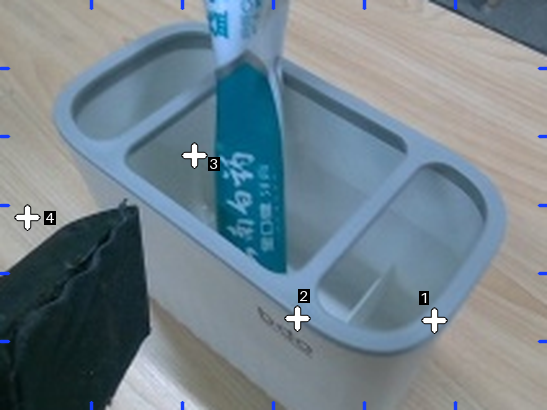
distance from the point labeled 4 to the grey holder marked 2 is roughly 21.2 cm
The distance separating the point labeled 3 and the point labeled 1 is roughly 11.3 cm.
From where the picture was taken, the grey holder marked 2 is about 14.9 cm away.
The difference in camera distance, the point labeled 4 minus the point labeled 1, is 16.6 cm.
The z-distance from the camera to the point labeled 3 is 21.6 cm.
